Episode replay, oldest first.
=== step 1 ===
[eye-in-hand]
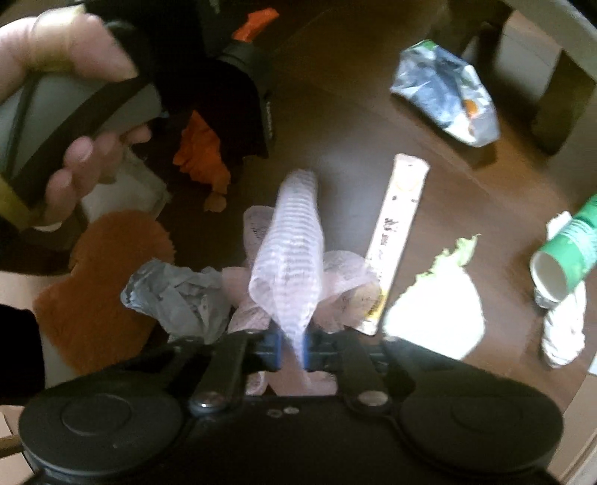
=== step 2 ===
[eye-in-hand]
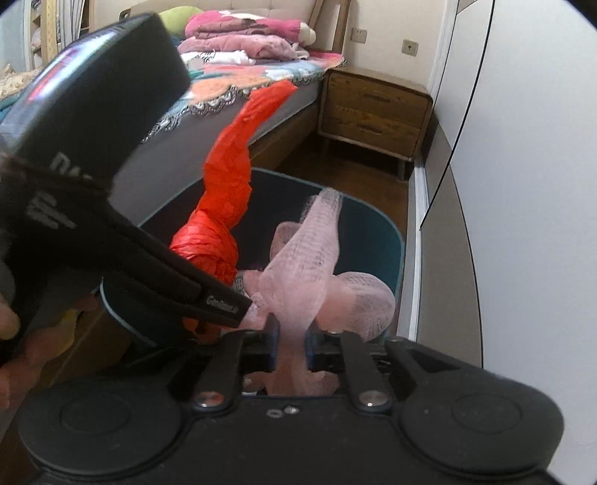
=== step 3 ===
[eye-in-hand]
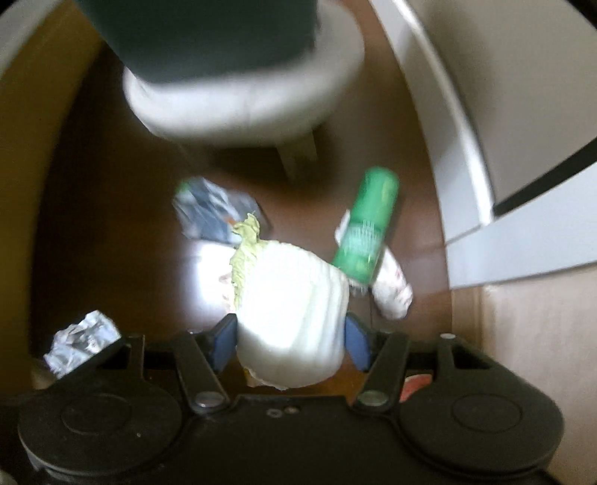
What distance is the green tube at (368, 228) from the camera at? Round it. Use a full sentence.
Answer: The green tube at (368, 228) is at a depth of 31 cm.
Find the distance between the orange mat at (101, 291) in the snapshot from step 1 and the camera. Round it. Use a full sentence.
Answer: The camera sees the orange mat at (101, 291) in the snapshot from step 1 at a depth of 20 cm.
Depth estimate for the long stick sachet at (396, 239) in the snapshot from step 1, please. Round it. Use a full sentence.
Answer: Relative to the camera, the long stick sachet at (396, 239) in the snapshot from step 1 sits at a depth of 22 cm.
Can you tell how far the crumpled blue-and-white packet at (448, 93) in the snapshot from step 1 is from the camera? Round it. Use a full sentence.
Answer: From where the picture was taken, the crumpled blue-and-white packet at (448, 93) in the snapshot from step 1 is about 20 cm away.
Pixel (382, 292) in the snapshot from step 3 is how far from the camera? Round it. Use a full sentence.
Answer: Pixel (382, 292) in the snapshot from step 3 lies at roughly 32 cm from the camera.
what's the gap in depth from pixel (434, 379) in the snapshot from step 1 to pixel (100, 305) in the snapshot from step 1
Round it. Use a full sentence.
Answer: Pixel (100, 305) in the snapshot from step 1 is farther from the camera than pixel (434, 379) in the snapshot from step 1 by 14 cm.
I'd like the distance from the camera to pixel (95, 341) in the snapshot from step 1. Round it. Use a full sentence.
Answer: From the lens, pixel (95, 341) in the snapshot from step 1 is about 19 cm away.
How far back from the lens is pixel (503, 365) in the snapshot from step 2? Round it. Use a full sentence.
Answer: The z-distance from the camera to pixel (503, 365) in the snapshot from step 2 is 21 cm.
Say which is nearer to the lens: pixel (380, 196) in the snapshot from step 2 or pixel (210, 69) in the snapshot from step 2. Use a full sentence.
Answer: Looking at pixel (380, 196) in the snapshot from step 2 and pixel (210, 69) in the snapshot from step 2, what sits nearer the lens is pixel (210, 69) in the snapshot from step 2.
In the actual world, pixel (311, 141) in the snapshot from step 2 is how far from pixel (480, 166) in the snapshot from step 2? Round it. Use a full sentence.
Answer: Measured point to point, pixel (311, 141) in the snapshot from step 2 and pixel (480, 166) in the snapshot from step 2 are 97 cm apart.
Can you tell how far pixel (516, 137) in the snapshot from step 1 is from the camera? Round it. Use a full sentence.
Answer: Pixel (516, 137) in the snapshot from step 1 is at a depth of 20 cm.
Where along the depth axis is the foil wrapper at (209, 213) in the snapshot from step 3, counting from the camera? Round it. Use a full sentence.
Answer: Relative to the camera, the foil wrapper at (209, 213) in the snapshot from step 3 sits at a depth of 34 cm.
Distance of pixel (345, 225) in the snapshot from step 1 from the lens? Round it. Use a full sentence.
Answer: The camera sees pixel (345, 225) in the snapshot from step 1 at a depth of 24 cm.
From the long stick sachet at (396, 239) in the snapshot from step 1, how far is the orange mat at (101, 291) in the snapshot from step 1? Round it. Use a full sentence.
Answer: Measured in 3D, the distance from the long stick sachet at (396, 239) in the snapshot from step 1 to the orange mat at (101, 291) in the snapshot from step 1 is 26 cm.
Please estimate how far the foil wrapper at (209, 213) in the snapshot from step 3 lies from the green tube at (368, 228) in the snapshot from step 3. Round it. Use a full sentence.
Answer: distance from the foil wrapper at (209, 213) in the snapshot from step 3 to the green tube at (368, 228) in the snapshot from step 3 is roughly 20 cm
